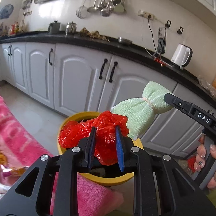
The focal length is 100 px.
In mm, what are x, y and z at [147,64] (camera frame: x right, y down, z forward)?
(203, -217, 469)

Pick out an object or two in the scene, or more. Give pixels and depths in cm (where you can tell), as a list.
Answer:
- crumpled red plastic bag (78, 134): 12.4 cm
- pink blanket (2, 126)
- yellow trash bin (113, 180): 20.2 cm
- white kettle (181, 55): 65.1 cm
- green wrap (140, 109): 19.8 cm

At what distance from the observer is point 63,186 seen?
1.69 inches

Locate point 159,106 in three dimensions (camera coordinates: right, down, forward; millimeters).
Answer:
(105, -1, 193)

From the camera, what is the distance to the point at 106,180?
196 mm

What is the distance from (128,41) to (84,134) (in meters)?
0.93

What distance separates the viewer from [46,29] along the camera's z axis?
37.60 inches

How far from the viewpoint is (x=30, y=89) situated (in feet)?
2.84

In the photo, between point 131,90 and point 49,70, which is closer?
point 131,90

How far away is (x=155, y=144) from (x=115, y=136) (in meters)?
0.84

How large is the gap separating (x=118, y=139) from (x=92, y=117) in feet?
1.01

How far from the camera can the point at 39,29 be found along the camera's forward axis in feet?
3.15

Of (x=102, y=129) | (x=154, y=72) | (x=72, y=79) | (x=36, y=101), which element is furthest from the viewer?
(x=36, y=101)

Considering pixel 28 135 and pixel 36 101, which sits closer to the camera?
pixel 28 135

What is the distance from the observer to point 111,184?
192 millimetres

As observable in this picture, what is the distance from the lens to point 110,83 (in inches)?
24.01

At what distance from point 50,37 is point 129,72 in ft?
1.89

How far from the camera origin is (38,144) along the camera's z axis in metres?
0.20
